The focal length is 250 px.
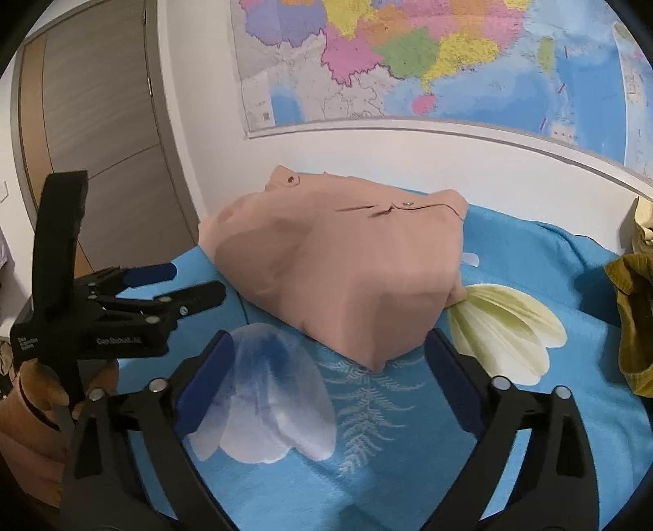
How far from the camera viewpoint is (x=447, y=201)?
255 millimetres

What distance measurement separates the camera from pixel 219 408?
0.478ft

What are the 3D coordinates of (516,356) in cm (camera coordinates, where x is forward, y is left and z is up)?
(13.6, -13.7, -6.6)

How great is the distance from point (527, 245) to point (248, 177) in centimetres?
68.2

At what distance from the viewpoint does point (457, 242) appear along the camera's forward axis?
0.725ft

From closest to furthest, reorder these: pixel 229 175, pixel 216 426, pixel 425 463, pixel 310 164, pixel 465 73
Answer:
pixel 425 463 → pixel 216 426 → pixel 465 73 → pixel 310 164 → pixel 229 175

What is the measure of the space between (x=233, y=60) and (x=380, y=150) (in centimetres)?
47.3

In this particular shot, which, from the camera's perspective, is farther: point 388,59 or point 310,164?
point 310,164

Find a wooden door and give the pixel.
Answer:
(98, 123)

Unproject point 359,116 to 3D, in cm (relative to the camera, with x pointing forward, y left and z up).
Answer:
(33.0, -4.8, 22.4)

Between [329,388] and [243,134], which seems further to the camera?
[243,134]

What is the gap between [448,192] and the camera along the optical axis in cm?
26.5

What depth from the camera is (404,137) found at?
0.300 m

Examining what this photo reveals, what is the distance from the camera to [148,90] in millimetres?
736

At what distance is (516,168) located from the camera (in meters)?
0.205

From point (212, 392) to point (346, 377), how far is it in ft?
0.333

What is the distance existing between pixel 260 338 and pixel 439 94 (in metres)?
0.325

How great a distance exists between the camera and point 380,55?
9.54 inches
